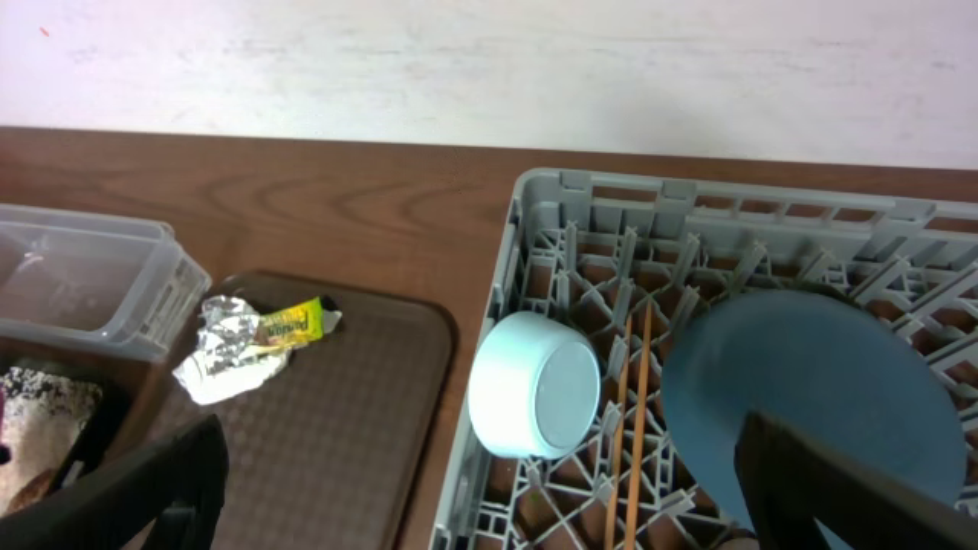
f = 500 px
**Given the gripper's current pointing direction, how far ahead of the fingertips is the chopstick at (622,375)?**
30.2 centimeters.

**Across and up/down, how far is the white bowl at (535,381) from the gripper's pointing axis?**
3.5 centimeters to the right / 14.6 centimeters down.

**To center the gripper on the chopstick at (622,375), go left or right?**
Right.

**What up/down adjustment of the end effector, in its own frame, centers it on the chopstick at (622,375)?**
20.2 centimeters down.

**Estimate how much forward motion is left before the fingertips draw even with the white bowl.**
21.8 centimeters.

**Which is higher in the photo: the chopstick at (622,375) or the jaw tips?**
The chopstick at (622,375).

